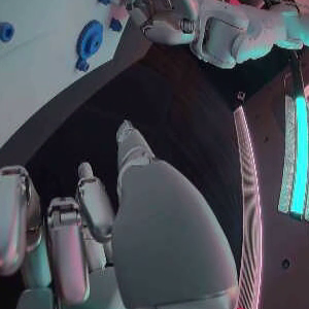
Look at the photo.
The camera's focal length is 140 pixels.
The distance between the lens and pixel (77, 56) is 21.3cm.
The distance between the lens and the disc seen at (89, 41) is 20.0cm.
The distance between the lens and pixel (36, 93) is 15.9cm.
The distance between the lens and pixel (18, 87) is 11.7cm.
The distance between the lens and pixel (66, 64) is 19.5cm.
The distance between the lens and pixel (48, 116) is 23.2cm.
